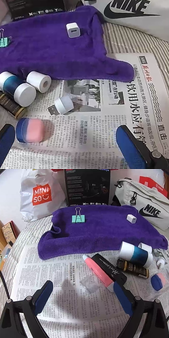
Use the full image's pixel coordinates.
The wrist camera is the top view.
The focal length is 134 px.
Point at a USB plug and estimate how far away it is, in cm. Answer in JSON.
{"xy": [61, 104], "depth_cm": 18.1}
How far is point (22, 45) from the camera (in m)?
0.322
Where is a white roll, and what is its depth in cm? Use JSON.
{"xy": [39, 81], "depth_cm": 20.5}
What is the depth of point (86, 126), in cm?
17.6
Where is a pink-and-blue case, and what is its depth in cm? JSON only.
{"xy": [30, 130], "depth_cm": 16.7}
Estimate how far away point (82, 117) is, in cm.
18.6
